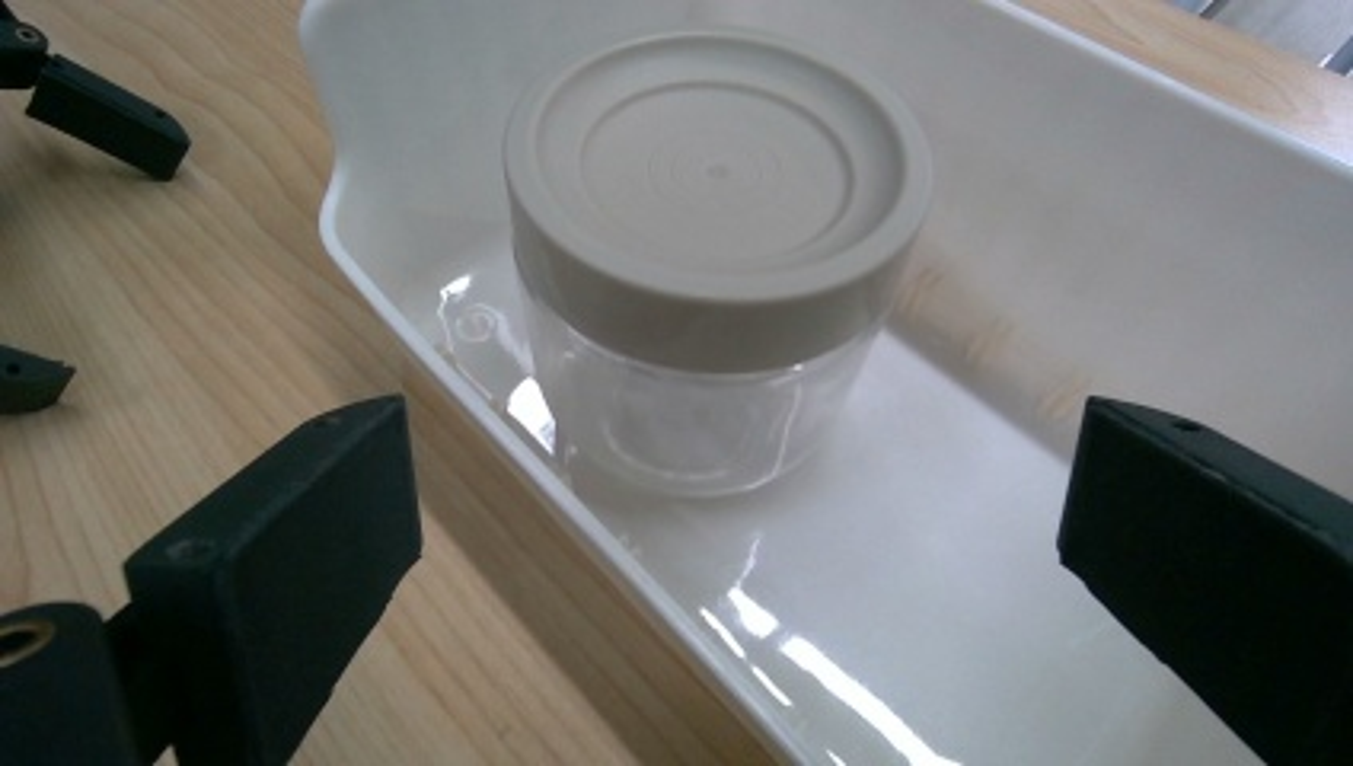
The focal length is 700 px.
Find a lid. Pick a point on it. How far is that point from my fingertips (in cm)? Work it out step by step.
Where the fingertips would meet: pixel (730, 422), depth: about 11.2 cm
Lid: pixel (716, 157), depth: about 13.6 cm
Ahead = object depth - fingertip depth = 13.6 - 11.2 = 2.4 cm
Right of the fingertips: about -0.1 cm
Down from the fingertips: about -5.0 cm
Straight-line distance = sqrt(ahead^2 + right^2 + down^2) = sqrt(2.4^2 + (-0.1)^2 + (-5.0)^2) = 5.5 cm
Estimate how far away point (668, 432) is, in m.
0.157
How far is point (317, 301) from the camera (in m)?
0.218
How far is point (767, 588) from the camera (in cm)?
17.2
